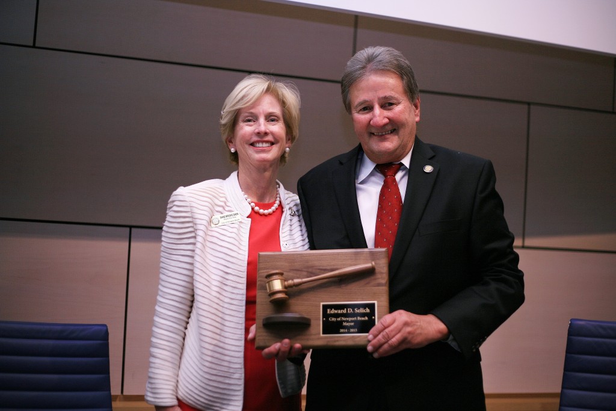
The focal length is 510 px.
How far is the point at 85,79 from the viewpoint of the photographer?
281 cm

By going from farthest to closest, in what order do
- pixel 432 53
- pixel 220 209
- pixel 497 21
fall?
pixel 432 53 → pixel 497 21 → pixel 220 209

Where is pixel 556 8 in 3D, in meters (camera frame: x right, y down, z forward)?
(1.28, -1.02, 2.64)

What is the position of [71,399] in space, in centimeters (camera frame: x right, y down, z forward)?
(-89, 73, 191)

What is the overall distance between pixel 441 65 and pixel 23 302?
283 centimetres

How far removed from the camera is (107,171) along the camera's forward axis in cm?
283

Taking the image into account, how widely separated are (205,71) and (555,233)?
2.47 m

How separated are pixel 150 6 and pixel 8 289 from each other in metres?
1.73

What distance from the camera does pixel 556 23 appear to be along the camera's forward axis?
2.64m

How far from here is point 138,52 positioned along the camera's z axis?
9.40 feet

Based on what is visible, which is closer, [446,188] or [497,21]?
[446,188]

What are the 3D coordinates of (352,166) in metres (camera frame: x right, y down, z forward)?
(0.16, -0.14, 1.79)

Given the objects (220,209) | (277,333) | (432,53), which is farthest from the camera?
(432,53)

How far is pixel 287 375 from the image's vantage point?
1.68 m

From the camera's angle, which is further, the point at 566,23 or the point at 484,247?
the point at 566,23

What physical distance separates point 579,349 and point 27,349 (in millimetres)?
2217

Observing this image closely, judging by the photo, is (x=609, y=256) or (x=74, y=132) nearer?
(x=74, y=132)

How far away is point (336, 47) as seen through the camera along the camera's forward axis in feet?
10.2

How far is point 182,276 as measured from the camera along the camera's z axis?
1.73 meters

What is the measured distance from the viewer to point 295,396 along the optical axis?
5.98 feet

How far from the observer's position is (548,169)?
3418mm

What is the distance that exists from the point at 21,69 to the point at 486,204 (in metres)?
2.51

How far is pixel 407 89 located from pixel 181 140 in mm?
1603
